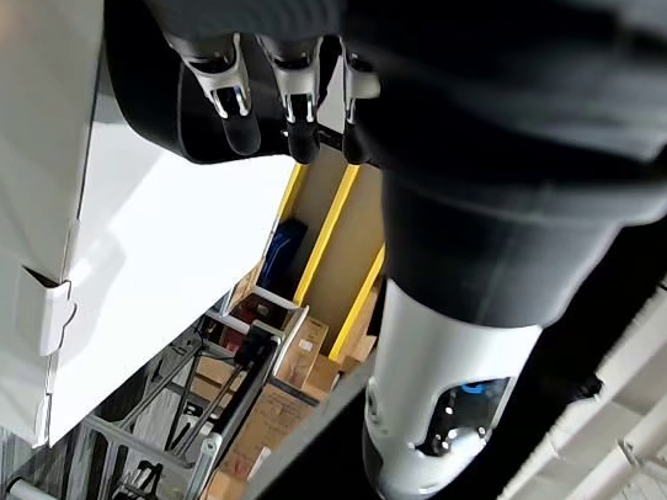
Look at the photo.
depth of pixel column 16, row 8 16.7 cm, roughly.
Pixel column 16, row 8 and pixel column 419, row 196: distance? Roughly 21.1 cm in a straight line.
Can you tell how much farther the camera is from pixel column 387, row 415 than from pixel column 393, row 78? Something like 3.3 cm.
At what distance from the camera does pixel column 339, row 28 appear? Roughly 6.2 cm from the viewpoint.
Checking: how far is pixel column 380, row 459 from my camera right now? The camera is 9.5 cm from pixel column 380, row 459.
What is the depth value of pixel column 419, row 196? Pixel column 419, row 196 sits about 6.0 cm away.
